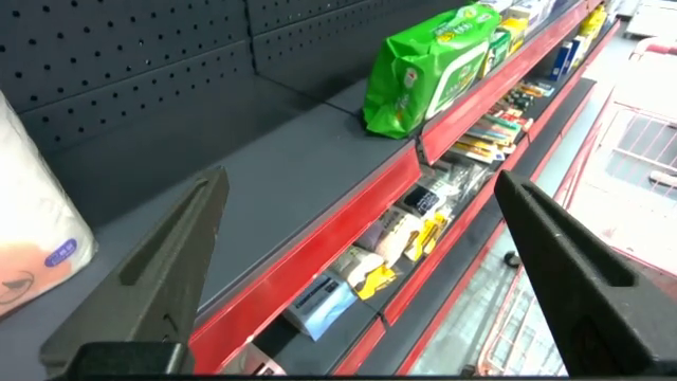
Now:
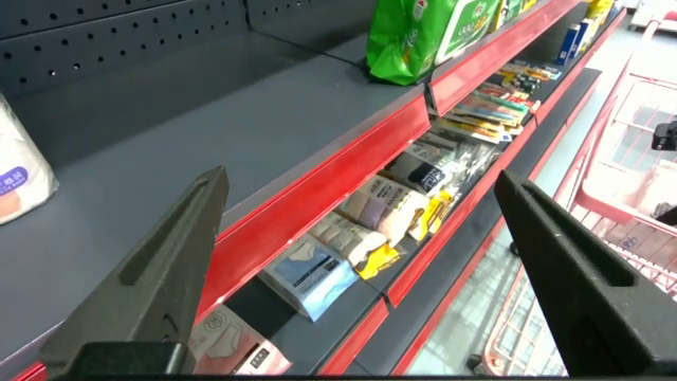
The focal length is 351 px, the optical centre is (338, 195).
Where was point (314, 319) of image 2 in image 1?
[315, 338]
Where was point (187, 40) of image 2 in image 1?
[199, 90]
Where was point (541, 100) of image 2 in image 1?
[533, 117]
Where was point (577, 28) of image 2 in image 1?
[569, 45]
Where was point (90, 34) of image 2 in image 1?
[115, 93]
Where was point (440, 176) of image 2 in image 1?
[434, 199]
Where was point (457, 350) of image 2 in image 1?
[452, 361]
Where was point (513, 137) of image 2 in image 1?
[506, 155]
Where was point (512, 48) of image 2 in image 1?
[500, 89]
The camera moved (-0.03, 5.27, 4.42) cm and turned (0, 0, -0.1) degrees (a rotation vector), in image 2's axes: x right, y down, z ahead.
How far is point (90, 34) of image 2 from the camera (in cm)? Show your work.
In image 1: (115, 93)
Lens distortion: small
With the camera's turn undone = (115, 93) rotated by (0, 0, 0.1) degrees = (115, 93)
Disparity in y = 93 - 34 = 59 px
Pixels from centre = 93 - 195 = -102 px
Depth = (focal length × move down - pixels from centre × move ahead) / disparity = (351 × 5.27 - (-102) × 4.42) / 59 = (1849.77 - (-450.84)) / 59 = 2300.61 / 59 = 39.0 cm
